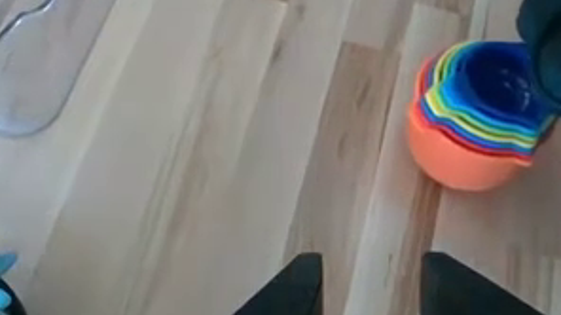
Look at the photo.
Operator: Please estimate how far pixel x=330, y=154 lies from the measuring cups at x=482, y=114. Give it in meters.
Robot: It's about 0.107m.
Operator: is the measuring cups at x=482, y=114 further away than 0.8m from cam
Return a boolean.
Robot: false
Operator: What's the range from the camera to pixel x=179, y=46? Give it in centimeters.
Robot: I'd say 42.6cm.
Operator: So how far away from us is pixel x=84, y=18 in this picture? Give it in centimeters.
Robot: 43.2cm, roughly.
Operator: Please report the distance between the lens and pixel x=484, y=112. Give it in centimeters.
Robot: Estimated at 32.6cm.
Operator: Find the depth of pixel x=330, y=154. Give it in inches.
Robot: The depth is 15.7in.
